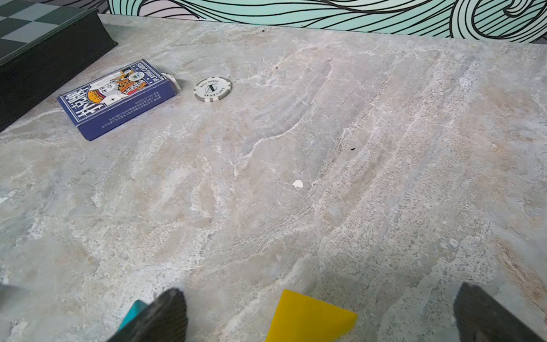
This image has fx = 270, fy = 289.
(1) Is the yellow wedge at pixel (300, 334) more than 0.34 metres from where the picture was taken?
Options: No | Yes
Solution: No
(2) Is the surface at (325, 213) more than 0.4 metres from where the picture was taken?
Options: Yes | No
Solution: No
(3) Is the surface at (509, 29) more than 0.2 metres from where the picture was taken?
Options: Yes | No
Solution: Yes
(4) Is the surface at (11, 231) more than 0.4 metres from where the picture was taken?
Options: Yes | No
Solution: No
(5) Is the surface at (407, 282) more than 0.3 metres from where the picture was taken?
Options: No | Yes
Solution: No
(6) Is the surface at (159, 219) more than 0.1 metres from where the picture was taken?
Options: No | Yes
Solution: Yes
